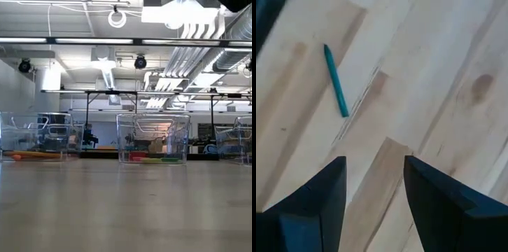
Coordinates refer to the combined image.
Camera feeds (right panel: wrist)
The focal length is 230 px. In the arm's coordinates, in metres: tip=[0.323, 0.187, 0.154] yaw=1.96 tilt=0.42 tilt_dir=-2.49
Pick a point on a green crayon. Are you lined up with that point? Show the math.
Green crayon: at (336, 80)
Spot straight below the gripper: (380, 148)
Error right in the picture ≈ -0.053 m
Error up in the picture ≈ 0.081 m
Picture right, in the arm's axes = (cos(yaw), sin(yaw)) = (cos(1.96), sin(1.96)) = (-0.379, 0.925)
Picture up, in the arm's axes = (-sin(yaw), cos(yaw)) = (-0.925, -0.379)
Move = error right × picture right + error up × picture up = -0.053 × (-0.379, 0.925) + 0.081 × (-0.925, -0.379) = (-0.055, -0.080) m
New position = tip + move = (0.323, 0.187) + (-0.055, -0.080) = (0.268, 0.107) m
Distance to move = √((-0.055)² + (-0.080)²) = 0.097 m
Lined up (within 0.02 m)? 0.097 ≥ 0.02, so no
